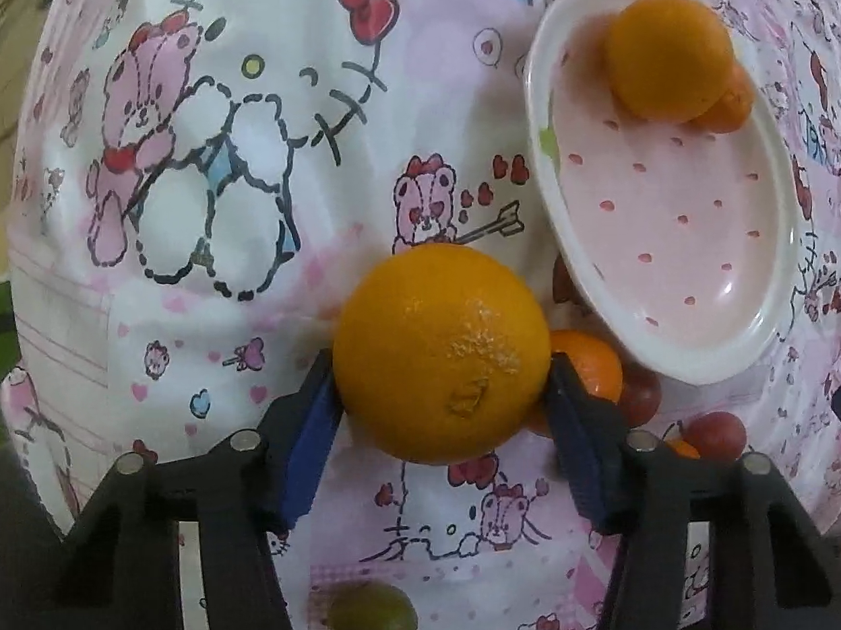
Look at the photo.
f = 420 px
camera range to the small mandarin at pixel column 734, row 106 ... 17 centimetres.
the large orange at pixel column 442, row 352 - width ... 6 centimetres.
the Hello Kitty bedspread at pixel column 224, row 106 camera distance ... 11 centimetres.
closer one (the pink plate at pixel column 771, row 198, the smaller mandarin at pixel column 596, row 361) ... The smaller mandarin.
